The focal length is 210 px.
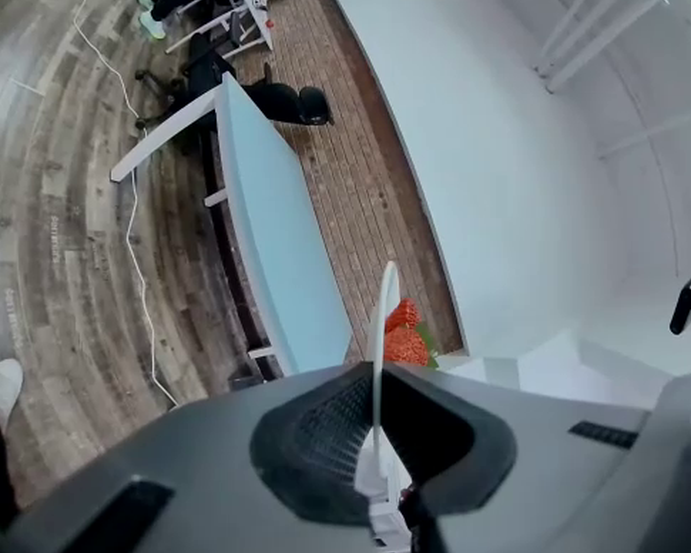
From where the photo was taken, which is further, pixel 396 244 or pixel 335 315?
pixel 396 244

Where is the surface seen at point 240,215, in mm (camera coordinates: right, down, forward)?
(-306, -169, 584)

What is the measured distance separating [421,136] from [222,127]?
1056 mm

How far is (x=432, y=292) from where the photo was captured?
129.7cm

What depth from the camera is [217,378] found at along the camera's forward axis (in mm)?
1113

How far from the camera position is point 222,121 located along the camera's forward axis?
0.568 metres

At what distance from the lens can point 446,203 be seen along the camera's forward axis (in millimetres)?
1101

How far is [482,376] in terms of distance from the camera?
1.115m

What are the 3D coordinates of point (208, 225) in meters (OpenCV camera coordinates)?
(-0.969, -0.339, 1.390)

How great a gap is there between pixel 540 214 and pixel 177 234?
7.374 ft

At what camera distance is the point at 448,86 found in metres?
1.010

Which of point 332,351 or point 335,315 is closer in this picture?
point 332,351

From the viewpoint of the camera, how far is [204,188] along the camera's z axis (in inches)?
55.10

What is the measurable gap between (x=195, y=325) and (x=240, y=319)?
0.388 metres

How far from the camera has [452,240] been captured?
3.668 feet

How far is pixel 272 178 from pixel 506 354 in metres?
1.515

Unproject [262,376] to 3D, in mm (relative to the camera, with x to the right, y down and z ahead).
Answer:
(-604, 723, 1471)

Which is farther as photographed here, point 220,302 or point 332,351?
point 220,302

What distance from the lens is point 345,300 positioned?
1.367 metres

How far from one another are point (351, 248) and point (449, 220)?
618 millimetres

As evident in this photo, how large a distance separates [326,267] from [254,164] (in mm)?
698
